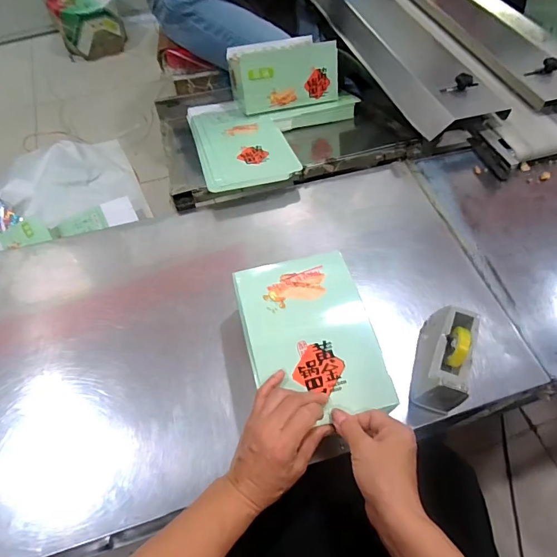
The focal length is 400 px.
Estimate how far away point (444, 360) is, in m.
0.543
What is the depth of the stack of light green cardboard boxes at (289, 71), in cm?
98.8
